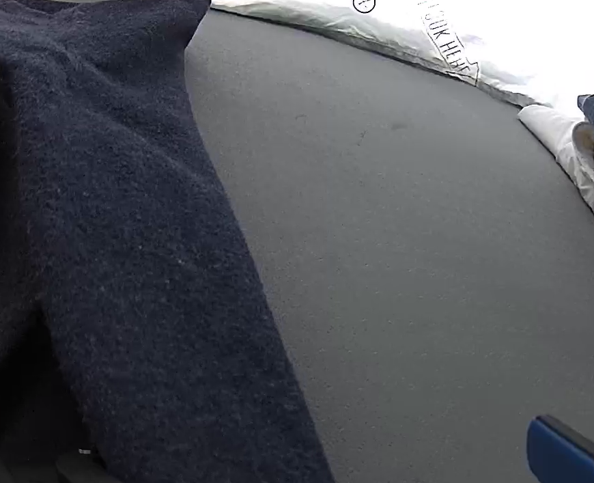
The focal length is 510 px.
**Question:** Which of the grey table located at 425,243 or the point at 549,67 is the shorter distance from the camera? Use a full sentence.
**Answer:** Checking the grey table located at 425,243 against the point at 549,67, the one with less depth is the grey table located at 425,243.

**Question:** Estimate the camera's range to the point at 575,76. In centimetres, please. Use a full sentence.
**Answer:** Looking through the camera, the point at 575,76 is about 65.8 centimetres away.

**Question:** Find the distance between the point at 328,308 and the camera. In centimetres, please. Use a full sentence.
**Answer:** From the viewpoint of this photo, the point at 328,308 is 24.6 centimetres away.

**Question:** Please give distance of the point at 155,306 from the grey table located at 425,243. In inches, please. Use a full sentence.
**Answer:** The distance of the point at 155,306 from the grey table located at 425,243 is about 8.6 inches.

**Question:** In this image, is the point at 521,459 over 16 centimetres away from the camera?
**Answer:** Yes.

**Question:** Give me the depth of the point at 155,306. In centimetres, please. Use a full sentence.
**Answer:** The point at 155,306 sits 13.4 centimetres from the camera.

